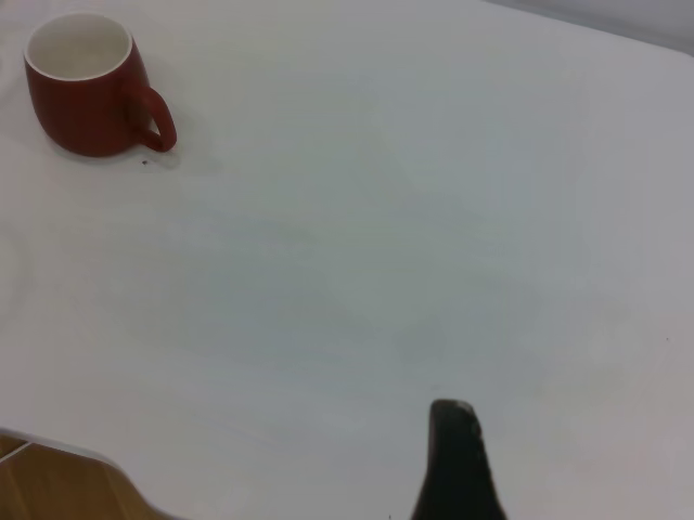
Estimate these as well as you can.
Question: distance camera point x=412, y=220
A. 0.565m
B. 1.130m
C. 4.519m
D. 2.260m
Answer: A.

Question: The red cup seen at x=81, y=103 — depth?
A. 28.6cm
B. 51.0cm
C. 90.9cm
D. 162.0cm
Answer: B.

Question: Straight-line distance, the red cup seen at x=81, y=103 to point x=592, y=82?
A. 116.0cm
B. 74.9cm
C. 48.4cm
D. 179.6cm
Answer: C.

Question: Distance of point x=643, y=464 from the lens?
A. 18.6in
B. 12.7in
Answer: A.

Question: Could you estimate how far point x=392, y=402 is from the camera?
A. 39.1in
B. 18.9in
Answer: B.

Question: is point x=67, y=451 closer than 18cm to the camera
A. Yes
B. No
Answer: B.

